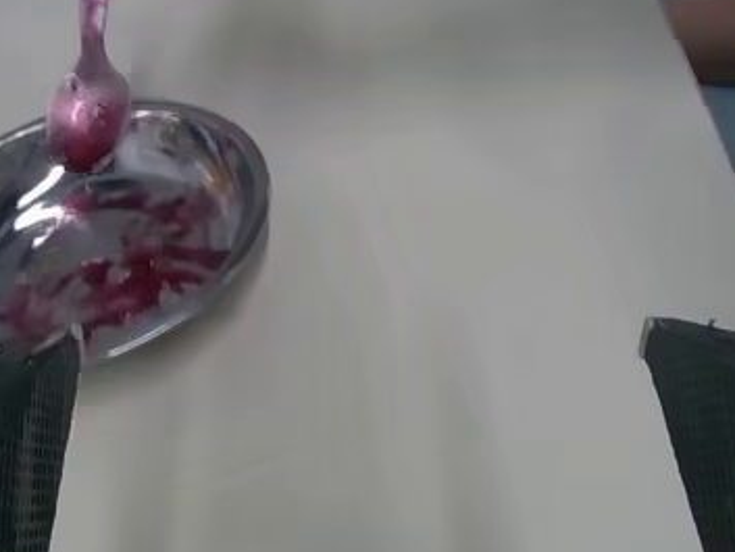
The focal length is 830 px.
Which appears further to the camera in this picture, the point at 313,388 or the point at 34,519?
the point at 313,388

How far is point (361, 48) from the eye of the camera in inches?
15.15

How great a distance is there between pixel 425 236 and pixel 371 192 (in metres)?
0.032

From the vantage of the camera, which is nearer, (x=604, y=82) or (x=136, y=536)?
(x=136, y=536)

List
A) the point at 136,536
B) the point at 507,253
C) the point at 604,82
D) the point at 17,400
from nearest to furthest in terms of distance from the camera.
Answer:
the point at 17,400, the point at 136,536, the point at 507,253, the point at 604,82

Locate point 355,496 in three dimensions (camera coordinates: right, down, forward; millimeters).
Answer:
(-4, 61, 228)

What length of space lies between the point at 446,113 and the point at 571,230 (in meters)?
0.082

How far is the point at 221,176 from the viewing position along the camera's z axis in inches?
11.83

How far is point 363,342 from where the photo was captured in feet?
0.868

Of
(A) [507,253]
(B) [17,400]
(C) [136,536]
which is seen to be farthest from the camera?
(A) [507,253]

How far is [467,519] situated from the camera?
0.726 ft

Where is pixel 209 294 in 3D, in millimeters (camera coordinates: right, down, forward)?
(-50, 6, 255)

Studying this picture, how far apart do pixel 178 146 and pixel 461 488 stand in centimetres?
16.8

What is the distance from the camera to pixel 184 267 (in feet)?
0.935

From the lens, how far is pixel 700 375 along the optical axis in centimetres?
9.1

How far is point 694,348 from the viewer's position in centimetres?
9.3

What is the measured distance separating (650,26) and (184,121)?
0.215 metres

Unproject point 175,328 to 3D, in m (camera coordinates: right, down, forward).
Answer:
(-0.059, 0.016, 0.251)

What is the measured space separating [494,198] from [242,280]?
0.315 feet

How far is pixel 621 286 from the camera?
273mm

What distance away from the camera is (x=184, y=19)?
424 mm

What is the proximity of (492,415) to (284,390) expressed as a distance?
2.47 inches

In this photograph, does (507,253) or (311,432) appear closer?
(311,432)
